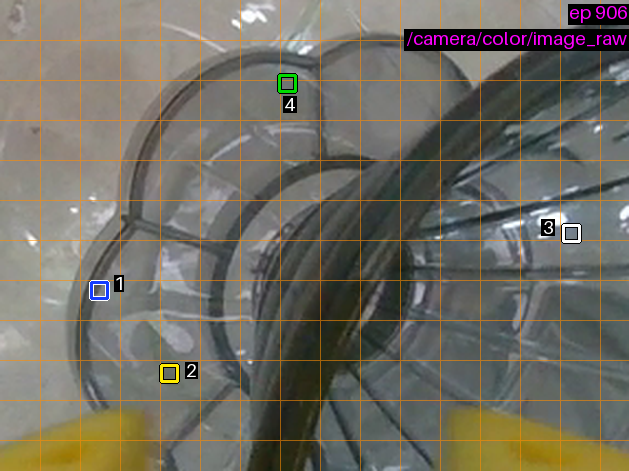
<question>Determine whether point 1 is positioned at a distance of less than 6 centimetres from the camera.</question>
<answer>nope</answer>
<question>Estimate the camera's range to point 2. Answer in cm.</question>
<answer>15.2 centimetres</answer>
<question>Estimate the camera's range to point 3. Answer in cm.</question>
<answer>14.6 centimetres</answer>
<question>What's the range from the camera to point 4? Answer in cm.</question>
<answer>14.9 centimetres</answer>
